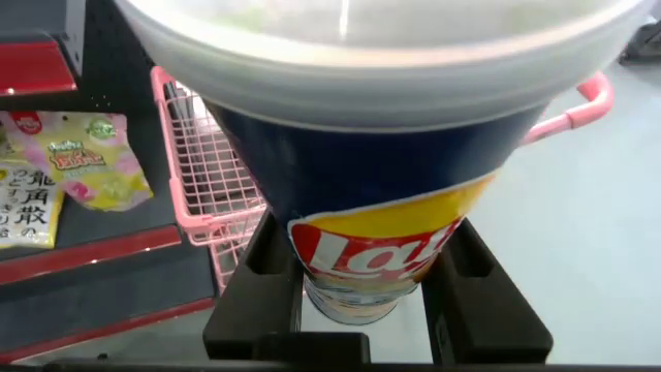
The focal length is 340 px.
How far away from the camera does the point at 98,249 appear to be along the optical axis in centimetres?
62.0

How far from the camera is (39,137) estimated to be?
51.0 cm

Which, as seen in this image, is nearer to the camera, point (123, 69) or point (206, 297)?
point (123, 69)

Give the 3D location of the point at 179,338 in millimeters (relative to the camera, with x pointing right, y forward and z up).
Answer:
(-435, 983, -437)

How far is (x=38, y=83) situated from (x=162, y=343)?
0.90 meters

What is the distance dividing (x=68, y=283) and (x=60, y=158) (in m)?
0.57

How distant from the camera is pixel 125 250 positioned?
63.9 centimetres

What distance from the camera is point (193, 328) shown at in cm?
99.9

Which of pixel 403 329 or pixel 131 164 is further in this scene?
pixel 403 329

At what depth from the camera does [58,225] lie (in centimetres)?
60.8

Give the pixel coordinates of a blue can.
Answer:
(360, 169)

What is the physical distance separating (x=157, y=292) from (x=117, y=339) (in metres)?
0.18

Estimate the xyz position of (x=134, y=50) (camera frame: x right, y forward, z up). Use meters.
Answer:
(-0.353, 0.613, 0.251)

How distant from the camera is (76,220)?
24.33 inches

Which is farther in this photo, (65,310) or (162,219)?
(65,310)

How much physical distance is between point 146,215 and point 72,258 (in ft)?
0.47

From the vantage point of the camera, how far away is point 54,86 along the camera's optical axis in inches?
11.47

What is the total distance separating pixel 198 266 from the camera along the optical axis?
998mm
